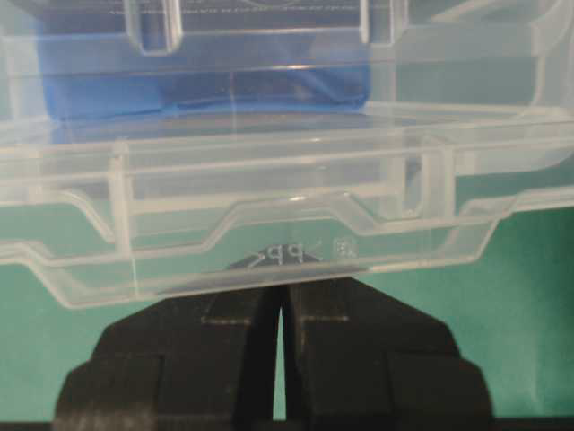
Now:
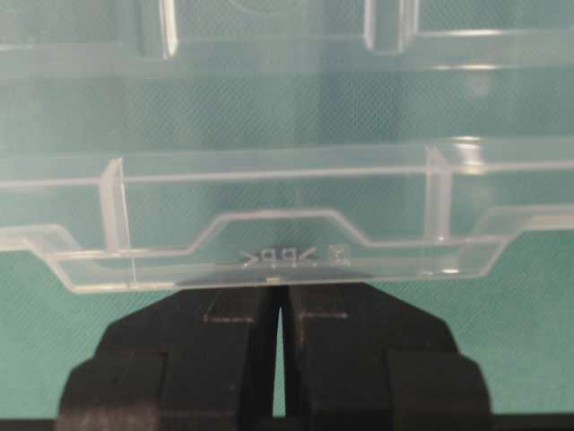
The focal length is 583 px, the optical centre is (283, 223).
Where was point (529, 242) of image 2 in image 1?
out of view
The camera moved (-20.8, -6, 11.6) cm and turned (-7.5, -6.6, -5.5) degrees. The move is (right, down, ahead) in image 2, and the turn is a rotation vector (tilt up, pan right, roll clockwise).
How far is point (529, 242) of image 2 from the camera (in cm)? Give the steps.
Same point in image 1: out of view, so can't triangulate
Depth ≈ 19.4 cm
